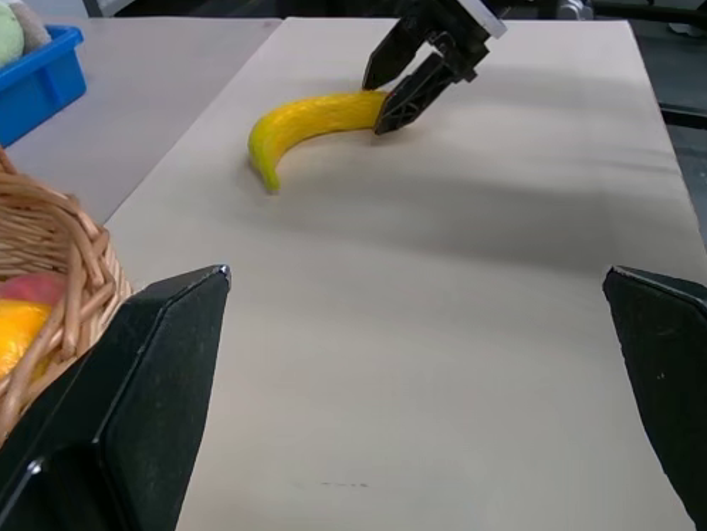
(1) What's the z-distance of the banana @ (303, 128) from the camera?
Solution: Its depth is about 442 mm.
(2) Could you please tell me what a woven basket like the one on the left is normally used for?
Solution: It is normally used for holding or carrying things, such as fruit.
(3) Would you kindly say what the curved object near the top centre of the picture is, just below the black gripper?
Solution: A banana, possibly a toy
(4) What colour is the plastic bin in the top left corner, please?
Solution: The plastic bin is blue.
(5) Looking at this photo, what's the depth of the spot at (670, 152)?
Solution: Looks like 394 mm.
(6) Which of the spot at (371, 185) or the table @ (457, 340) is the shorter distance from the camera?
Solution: The table @ (457, 340).
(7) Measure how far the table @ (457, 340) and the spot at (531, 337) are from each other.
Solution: Close to 38 mm.
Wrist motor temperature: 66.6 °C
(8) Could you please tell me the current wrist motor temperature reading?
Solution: 66.6 °C
